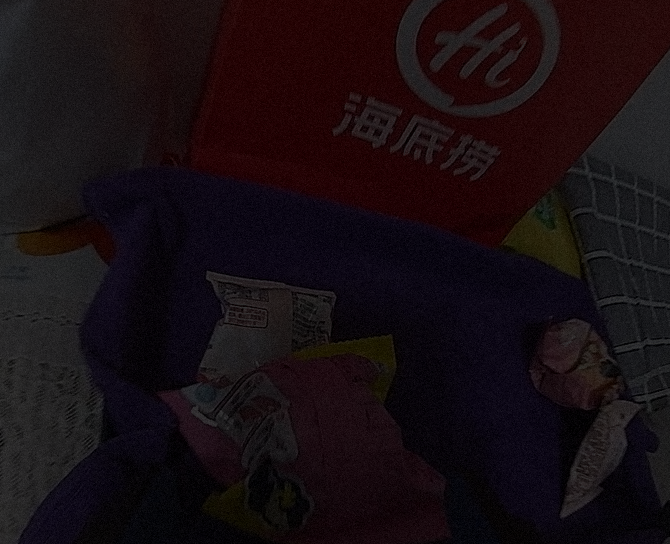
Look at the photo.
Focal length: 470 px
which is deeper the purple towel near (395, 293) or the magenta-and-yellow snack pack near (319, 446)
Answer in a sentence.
The more distant is the purple towel.
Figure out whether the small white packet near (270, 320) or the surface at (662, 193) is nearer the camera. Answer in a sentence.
The small white packet near (270, 320) is closest.
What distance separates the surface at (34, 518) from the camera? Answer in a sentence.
I'd estimate 111 millimeters.
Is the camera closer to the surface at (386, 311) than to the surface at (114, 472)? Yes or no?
no
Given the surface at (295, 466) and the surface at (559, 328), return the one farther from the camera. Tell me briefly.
the surface at (559, 328)
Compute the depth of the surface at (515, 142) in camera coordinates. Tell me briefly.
Around 248 millimeters.
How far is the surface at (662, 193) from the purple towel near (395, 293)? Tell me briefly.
Approximately 374 millimeters.
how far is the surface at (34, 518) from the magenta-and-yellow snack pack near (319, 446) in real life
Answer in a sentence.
That's roughly 98 millimeters.
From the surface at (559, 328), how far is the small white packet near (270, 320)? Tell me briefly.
Straight line: 178 millimeters.
